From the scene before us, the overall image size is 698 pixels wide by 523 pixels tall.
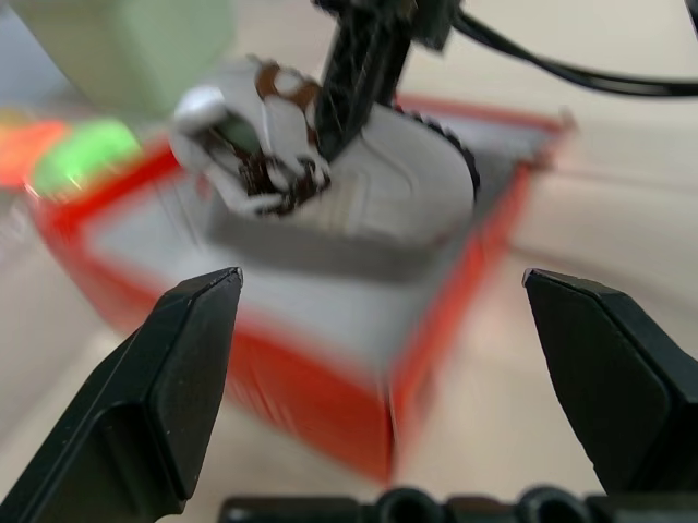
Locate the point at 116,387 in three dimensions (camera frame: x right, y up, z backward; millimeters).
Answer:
(-32, -18, -60)

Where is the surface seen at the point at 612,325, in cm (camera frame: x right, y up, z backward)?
(4.4, -1.1, -7.1)

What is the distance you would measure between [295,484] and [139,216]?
167mm

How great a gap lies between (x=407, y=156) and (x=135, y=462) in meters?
0.169

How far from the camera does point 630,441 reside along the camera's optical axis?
66 mm

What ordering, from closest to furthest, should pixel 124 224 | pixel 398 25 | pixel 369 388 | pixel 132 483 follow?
pixel 132 483
pixel 369 388
pixel 398 25
pixel 124 224

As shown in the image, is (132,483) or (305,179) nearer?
(132,483)

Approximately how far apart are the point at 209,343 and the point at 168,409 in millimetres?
19

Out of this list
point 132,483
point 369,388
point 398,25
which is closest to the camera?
point 132,483

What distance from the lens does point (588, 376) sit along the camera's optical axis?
0.077 m

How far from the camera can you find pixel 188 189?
26.5cm

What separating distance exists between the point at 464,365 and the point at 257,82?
0.171 meters

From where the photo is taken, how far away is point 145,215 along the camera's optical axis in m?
0.248

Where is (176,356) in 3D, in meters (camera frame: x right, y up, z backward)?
(-0.026, -0.014, -0.065)

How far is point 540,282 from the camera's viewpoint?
97 mm

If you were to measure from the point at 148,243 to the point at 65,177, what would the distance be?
15.9 cm

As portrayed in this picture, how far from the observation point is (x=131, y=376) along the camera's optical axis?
6.1cm

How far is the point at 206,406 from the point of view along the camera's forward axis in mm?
77

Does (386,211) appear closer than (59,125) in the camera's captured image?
Yes

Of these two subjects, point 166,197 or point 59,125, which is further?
point 59,125

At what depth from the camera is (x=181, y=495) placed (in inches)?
2.65

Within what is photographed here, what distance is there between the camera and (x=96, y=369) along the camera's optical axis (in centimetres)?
6.3
